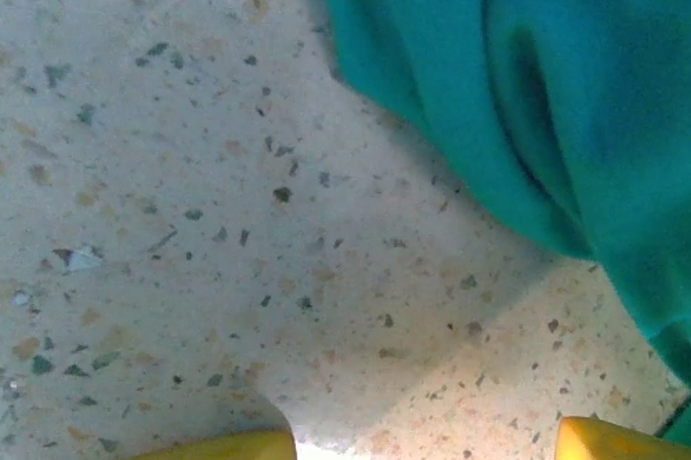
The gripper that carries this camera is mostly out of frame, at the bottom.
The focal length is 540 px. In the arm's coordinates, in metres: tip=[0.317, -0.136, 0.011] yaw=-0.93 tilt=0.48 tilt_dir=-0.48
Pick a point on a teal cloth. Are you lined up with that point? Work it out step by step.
Teal cloth: pixel (600, 134)
Going straight down, the gripper lands at: (417, 439)
Offset right in the image ≈ 0.019 m
Offset up in the image ≈ 0.053 m
Image right, in the arm's axes = (cos(yaw), sin(yaw)) = (cos(-0.93), sin(-0.93)) = (0.598, -0.802)
Image up, in the arm's axes = (-sin(yaw), cos(yaw)) = (0.802, 0.598)
Move = offset right × image right + offset up × image up = 0.019 × (0.598, -0.802) + 0.053 × (0.802, 0.598) = (0.054, 0.016) m
New position = tip + move = (0.317, -0.136) + (0.054, 0.016) = (0.371, -0.120) m
Length of the move = √(0.054² + 0.016²) = 0.056 m
Lined up (within 0.02 m)? 0.056 ≥ 0.02, so no
